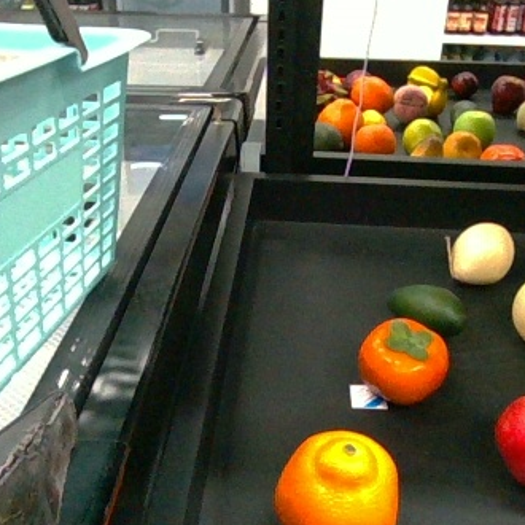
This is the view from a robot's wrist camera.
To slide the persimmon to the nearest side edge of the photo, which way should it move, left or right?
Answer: Right.
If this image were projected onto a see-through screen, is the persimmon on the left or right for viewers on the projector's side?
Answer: Right.
